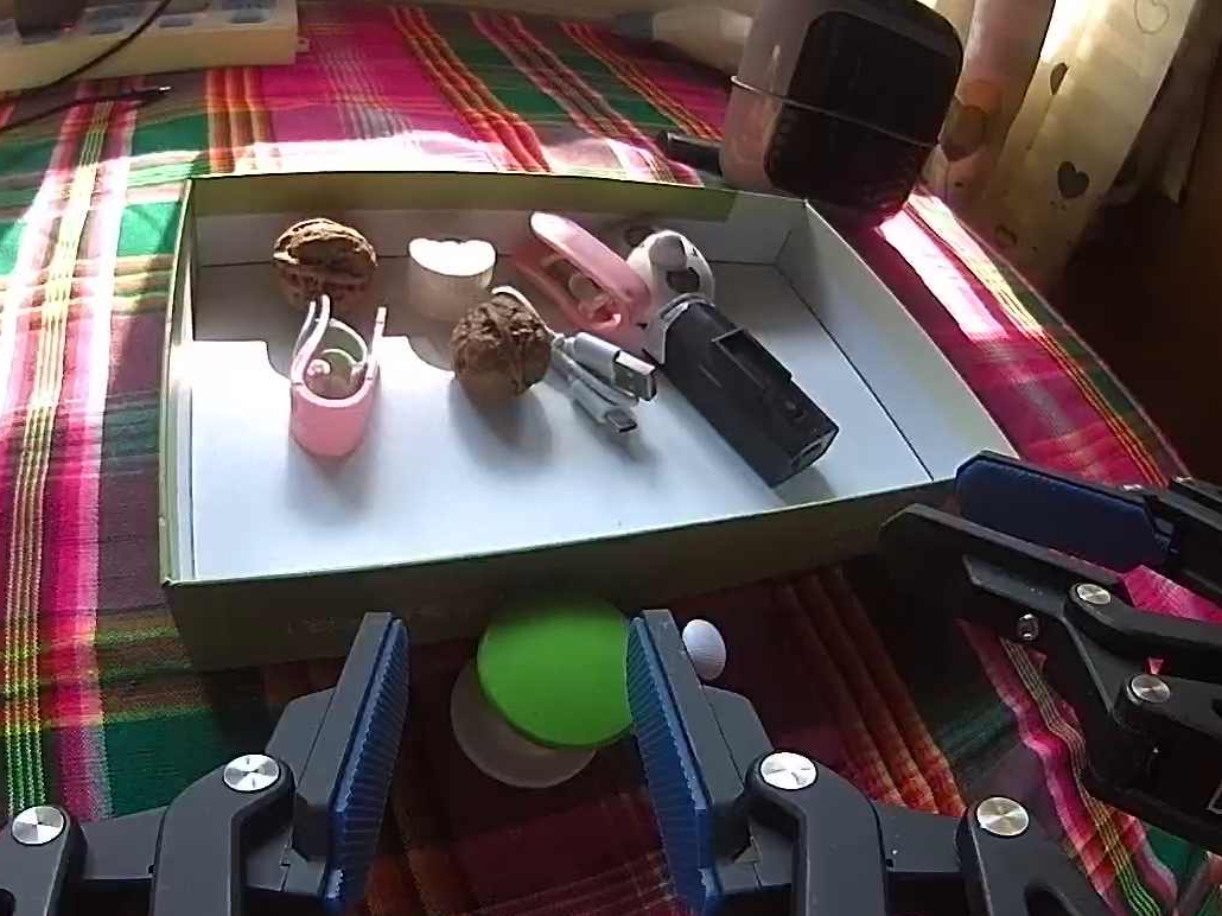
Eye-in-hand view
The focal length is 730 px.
In a depth map from this camera where larger values mean farther, would the walnut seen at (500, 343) have a smaller value than the green round lid?
no

If a point cloud filter discards everything beyond a cutoff distance, which of the walnut or the green round lid could survive while the other is cut?
the green round lid

